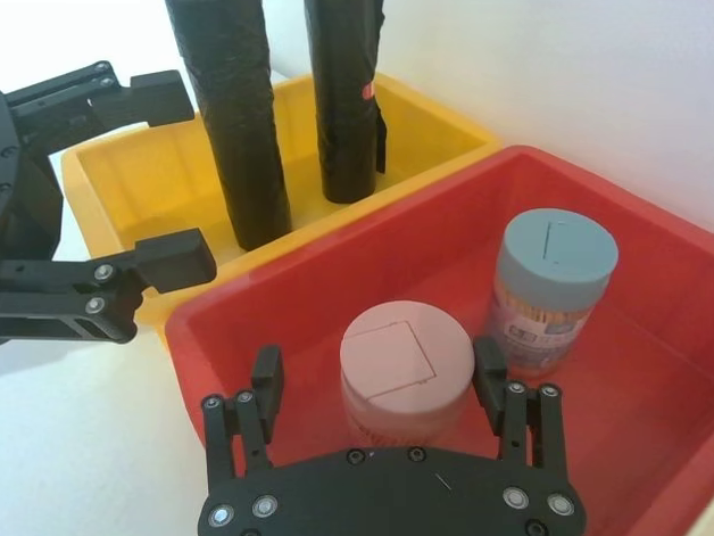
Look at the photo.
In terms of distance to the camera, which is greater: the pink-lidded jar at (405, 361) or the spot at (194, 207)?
spot at (194, 207)
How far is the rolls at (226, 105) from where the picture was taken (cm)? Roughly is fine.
23
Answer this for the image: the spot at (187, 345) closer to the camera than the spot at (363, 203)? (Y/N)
Y
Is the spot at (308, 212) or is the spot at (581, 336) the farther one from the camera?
spot at (308, 212)
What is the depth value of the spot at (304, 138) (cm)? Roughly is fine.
38
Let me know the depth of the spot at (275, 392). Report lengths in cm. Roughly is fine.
15
